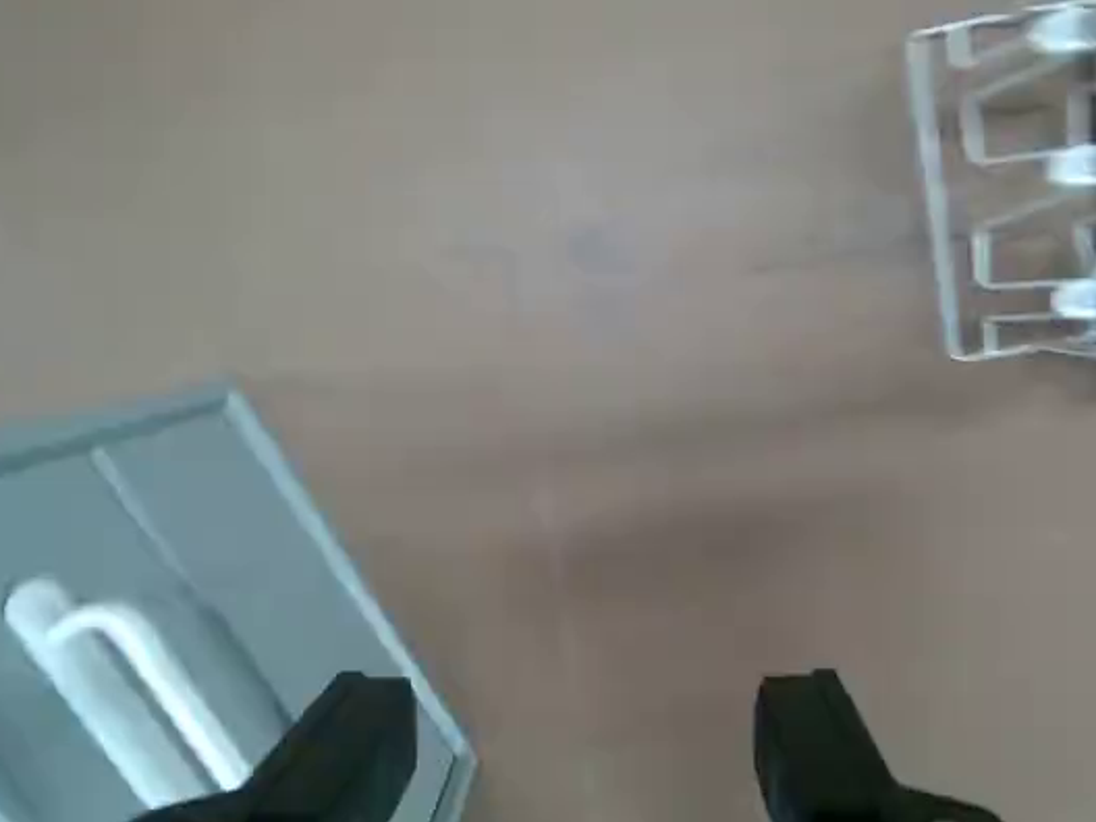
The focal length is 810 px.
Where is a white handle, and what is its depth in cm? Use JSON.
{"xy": [50, 625], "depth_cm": 33.8}
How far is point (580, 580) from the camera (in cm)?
61.1
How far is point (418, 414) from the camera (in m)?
0.587
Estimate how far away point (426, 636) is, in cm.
61.7
